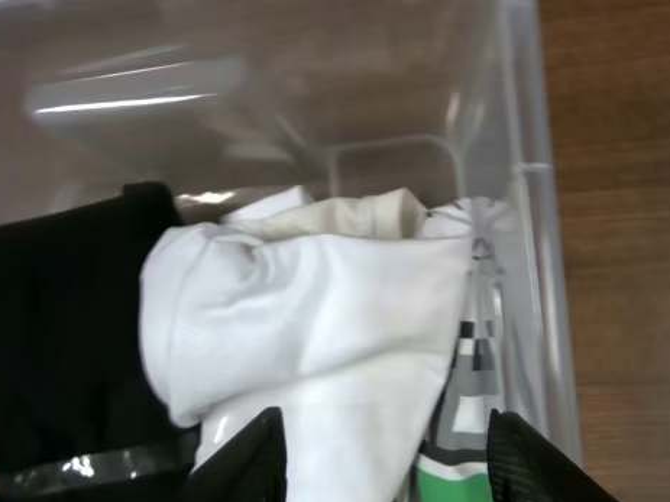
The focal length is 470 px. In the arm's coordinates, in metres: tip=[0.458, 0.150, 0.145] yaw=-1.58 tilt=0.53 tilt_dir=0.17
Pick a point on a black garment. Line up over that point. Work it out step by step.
Black garment: at (41, 274)
Where the gripper would land: (422, 368)
Offset right in the picture ≈ -0.154 m
Offset up in the picture ≈ 0.036 m
Picture right, in the arm's axes = (cos(yaw), sin(yaw)) = (cos(-1.58), sin(-1.58)) = (-0.009, -1.000)
Picture up, in the arm's axes = (-sin(yaw), cos(yaw)) = (1.000, -0.009)
Move = offset right × picture right + offset up × picture up = -0.154 × (-0.009, -1.000) + 0.036 × (1.000, -0.009) = (0.037, 0.154) m
Goal = tip + move = (0.458, 0.150) + (0.037, 0.154) = (0.495, 0.304) m
Distance to move = √(0.037² + 0.154²) = 0.158 m
Lined up before the move (within 0.02 m)? 0.158 ≥ 0.02, so no
